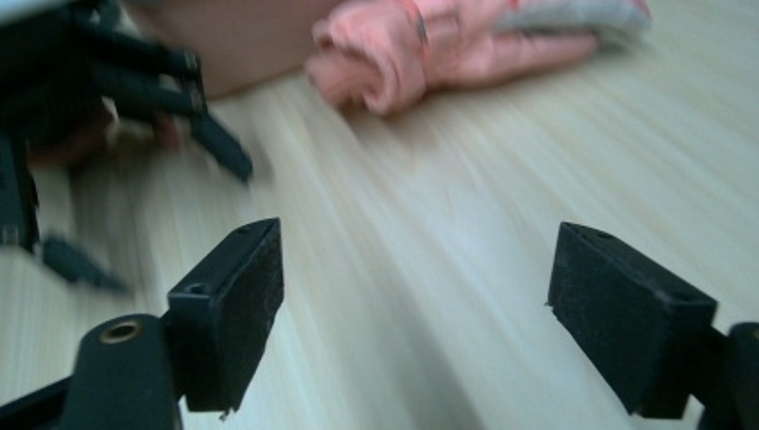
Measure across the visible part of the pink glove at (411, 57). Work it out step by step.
True size ≈ 17.4 cm
Edge pixels: (312, 57), (584, 57)
Size in pixels = 584 − 312 = 272 px
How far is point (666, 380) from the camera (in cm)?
6.5
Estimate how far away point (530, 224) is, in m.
0.191
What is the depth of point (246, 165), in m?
0.212
